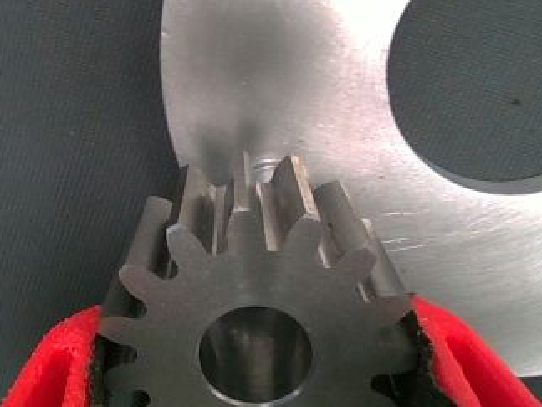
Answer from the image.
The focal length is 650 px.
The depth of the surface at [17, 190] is 5.8 inches.
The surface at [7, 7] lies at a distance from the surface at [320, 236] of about 3.6 inches.
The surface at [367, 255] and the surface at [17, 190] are 3.8 inches apart.
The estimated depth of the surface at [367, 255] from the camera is 3.3 inches.
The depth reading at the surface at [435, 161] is 5.6 inches.
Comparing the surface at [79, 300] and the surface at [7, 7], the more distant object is the surface at [79, 300].
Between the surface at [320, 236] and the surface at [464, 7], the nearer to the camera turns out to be the surface at [320, 236].
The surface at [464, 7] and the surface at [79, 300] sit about 4.3 inches from each other.
